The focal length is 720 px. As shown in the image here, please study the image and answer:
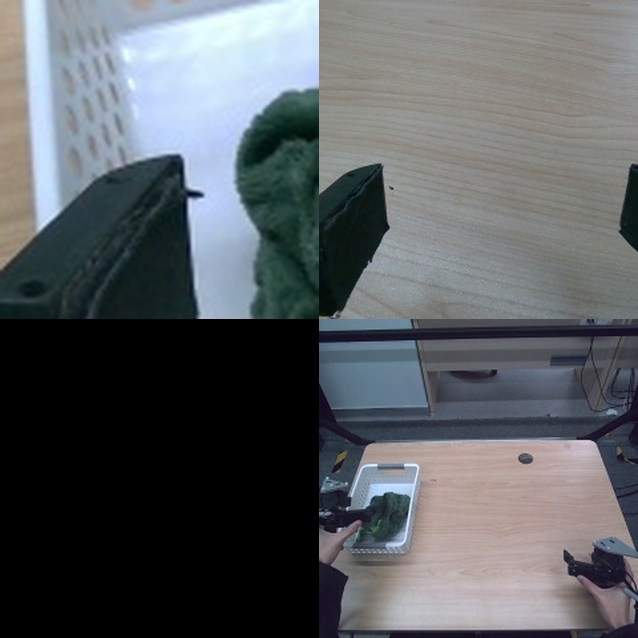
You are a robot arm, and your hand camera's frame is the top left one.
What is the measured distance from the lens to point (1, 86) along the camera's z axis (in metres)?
0.308

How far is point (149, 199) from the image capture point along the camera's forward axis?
0.298 ft

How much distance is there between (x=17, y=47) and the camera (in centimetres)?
31.7

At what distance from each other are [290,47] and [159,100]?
5.5 centimetres

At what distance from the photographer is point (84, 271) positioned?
7.6 cm

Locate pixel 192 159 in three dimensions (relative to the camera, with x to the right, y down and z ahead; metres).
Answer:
(0.013, 0.000, 0.268)

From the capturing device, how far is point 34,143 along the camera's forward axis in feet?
0.636

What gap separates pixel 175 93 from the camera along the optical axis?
11.18 inches

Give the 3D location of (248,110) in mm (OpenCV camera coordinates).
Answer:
(34, -19, 273)

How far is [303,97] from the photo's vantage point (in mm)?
193

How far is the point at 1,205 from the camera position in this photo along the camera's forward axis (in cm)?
28.0

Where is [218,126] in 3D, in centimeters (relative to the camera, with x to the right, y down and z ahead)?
(2.3, -1.2, 27.2)

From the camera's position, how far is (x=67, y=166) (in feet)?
0.648
